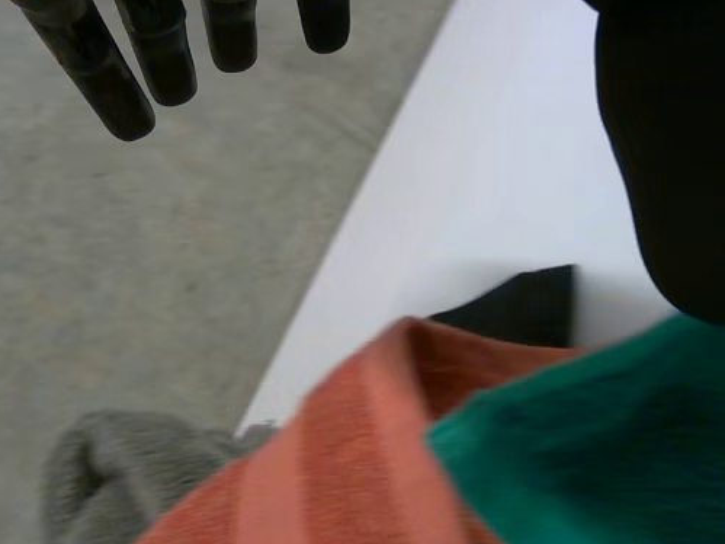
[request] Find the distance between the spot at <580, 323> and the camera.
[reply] Approximately 24.0 cm.
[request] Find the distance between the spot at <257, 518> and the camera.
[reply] Approximately 17.1 cm.
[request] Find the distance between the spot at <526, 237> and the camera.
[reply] Approximately 29.8 cm.
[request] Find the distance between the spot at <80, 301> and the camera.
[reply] Approximately 46.9 cm.
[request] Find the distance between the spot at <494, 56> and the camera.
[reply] Approximately 43.9 cm.
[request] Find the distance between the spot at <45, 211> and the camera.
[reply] Approximately 45.2 cm.
